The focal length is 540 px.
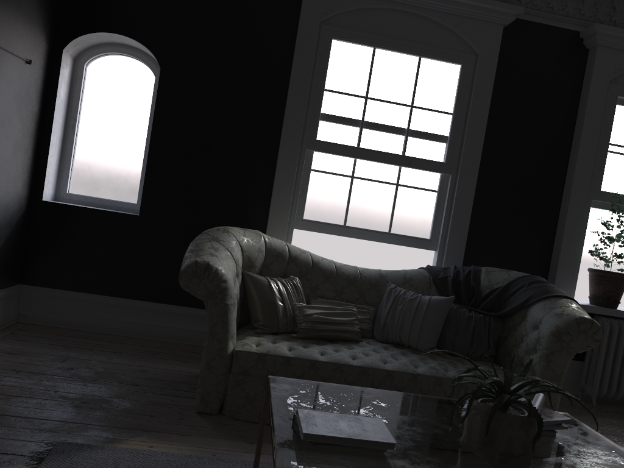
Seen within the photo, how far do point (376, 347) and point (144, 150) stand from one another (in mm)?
2858

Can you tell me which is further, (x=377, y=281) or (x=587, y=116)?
(x=587, y=116)

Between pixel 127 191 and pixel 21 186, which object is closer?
pixel 21 186

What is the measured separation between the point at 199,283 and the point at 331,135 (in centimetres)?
219

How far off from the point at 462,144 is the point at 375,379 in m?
2.58

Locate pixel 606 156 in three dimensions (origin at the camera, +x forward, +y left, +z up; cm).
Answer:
(514, -280, 84)

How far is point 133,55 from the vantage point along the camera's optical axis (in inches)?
197

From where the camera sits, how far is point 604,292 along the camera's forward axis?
5.04 m

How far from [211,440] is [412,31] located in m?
3.85

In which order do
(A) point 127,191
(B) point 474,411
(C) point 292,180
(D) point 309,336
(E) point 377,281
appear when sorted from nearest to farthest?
1. (B) point 474,411
2. (D) point 309,336
3. (E) point 377,281
4. (C) point 292,180
5. (A) point 127,191

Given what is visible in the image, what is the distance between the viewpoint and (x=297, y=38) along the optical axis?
4.73m

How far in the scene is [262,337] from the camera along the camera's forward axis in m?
3.64

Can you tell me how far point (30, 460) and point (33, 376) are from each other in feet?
3.86

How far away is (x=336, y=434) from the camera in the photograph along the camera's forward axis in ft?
5.62

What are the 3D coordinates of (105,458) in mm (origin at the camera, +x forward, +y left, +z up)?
(2569, 981, -1016)

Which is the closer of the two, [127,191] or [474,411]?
[474,411]

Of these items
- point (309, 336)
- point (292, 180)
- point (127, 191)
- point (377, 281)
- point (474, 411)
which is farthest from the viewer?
point (127, 191)

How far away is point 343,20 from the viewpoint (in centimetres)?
481

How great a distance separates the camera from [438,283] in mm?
4405

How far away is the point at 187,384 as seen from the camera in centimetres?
381

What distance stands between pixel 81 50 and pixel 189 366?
9.93 feet

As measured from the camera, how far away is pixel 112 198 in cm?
510

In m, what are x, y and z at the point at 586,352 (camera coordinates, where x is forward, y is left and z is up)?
(5.17, -2.63, -1.03)
